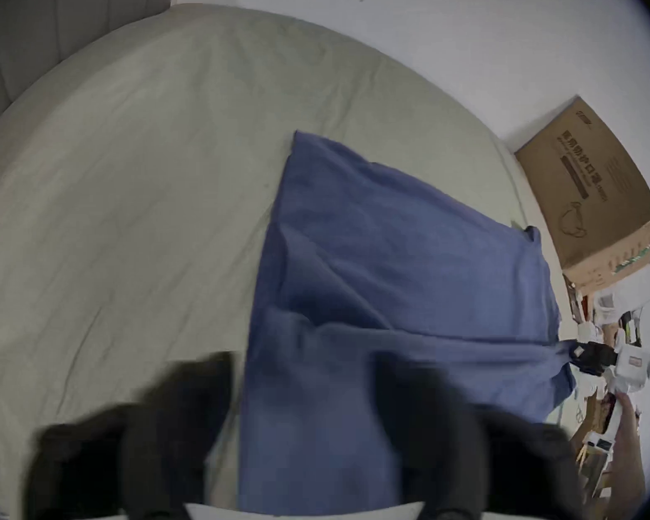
ok so pixel (388, 144) and pixel (95, 302), which one is further away from the camera in this shot
Pixel (388, 144)

Judging by depth only, is pixel (283, 362) nearer to the viewer than pixel (399, 205)? Reply YES or NO.
YES

Please determine whether pixel (353, 330) is closer to the camera than pixel (425, 116). Reply YES or NO.
YES

